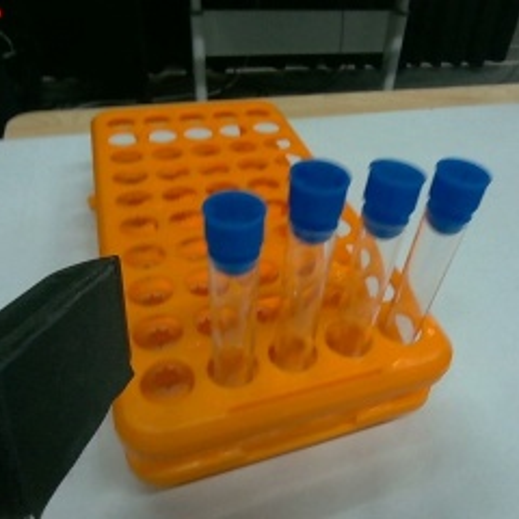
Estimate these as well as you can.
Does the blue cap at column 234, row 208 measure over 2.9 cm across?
no

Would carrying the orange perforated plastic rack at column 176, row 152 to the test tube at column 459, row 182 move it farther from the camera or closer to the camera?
closer

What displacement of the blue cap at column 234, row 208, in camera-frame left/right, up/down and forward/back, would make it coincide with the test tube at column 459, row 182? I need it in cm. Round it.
6 cm right / 1 cm up / 1 cm forward

